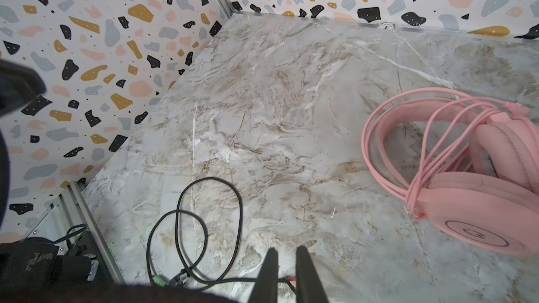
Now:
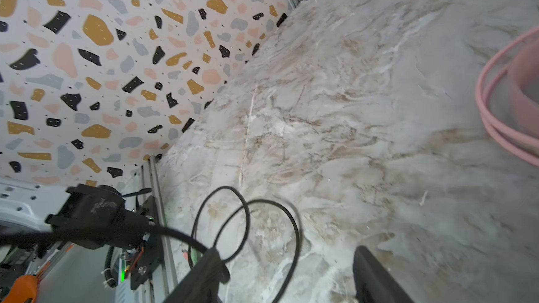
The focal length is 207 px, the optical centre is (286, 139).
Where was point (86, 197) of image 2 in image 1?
[12, 256]
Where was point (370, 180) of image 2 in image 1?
[300, 201]
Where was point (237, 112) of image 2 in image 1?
[179, 133]
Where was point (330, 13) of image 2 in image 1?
[262, 37]
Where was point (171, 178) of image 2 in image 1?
[108, 208]
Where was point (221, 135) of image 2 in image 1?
[164, 159]
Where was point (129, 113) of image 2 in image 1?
[35, 139]
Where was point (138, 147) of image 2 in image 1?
[53, 175]
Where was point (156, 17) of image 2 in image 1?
[62, 27]
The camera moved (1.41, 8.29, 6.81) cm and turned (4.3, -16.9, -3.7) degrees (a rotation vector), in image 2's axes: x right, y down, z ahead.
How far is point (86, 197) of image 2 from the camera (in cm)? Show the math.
In image 1: (12, 256)
Lens distortion: small, but non-square pixels can throw off triangulation
Depth ≈ 34.5 cm
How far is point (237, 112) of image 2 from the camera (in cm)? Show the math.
In image 1: (179, 133)
Lens distortion: small
With the camera's turn undone = (179, 133) rotated by (-4.3, 16.9, 3.7) degrees = (248, 144)
Disparity in y = 144 - 112 = 32 px
Pixels from centre = 144 - 139 = 5 px
Depth = (focal length * move down - pixels from centre * move ahead) / disparity = (207 * 8.29 - 5 * 6.81) / 32 = (1716.03 - 34.05) / 32 = 1681.98 / 32 = 52.6 cm
